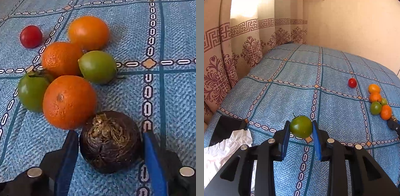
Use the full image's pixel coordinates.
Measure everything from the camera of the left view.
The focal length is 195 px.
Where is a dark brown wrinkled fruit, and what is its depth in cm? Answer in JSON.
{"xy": [110, 141], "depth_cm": 10.9}
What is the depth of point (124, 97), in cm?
15.4
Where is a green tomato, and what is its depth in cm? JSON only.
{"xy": [31, 90], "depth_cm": 14.1}
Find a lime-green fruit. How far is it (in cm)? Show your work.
Position in the image: (98, 67)
Edges: (91, 51), (106, 84)
Apparent size = sqrt((106 - 91)^2 + (84 - 51)^2) = 36 px
Real size ≈ 2.9 cm
Depth = focal length * real size / apparent size = 195 * 2.9 / 36 = 15.7 cm
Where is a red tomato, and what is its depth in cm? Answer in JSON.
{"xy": [30, 36], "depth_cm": 21.7}
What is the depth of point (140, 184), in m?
0.109
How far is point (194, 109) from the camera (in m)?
0.134
